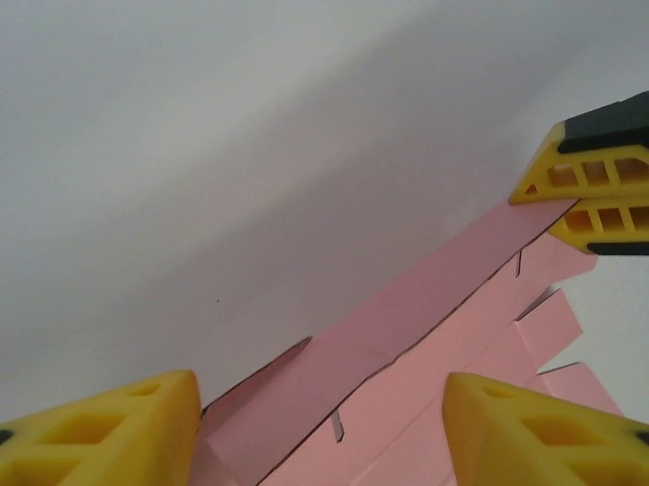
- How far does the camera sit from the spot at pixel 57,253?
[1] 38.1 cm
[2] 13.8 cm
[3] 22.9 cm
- [3] 22.9 cm
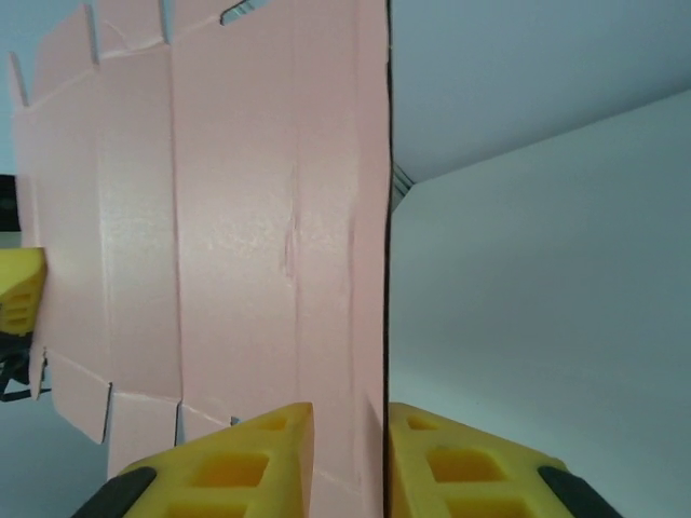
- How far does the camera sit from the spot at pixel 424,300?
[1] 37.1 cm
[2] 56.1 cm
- [2] 56.1 cm
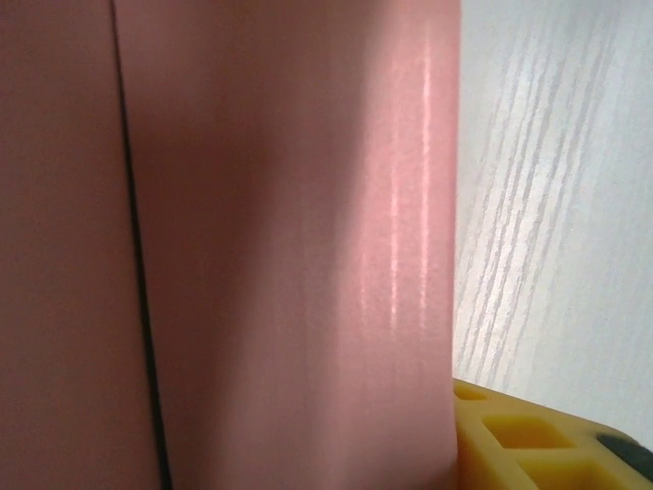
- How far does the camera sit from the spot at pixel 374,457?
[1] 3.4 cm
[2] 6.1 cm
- [2] 6.1 cm
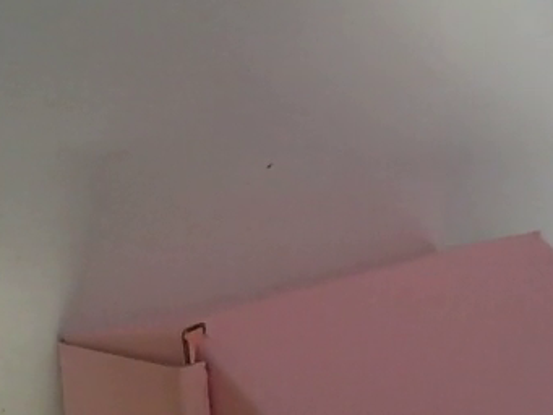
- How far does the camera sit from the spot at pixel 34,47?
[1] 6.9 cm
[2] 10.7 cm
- [2] 10.7 cm
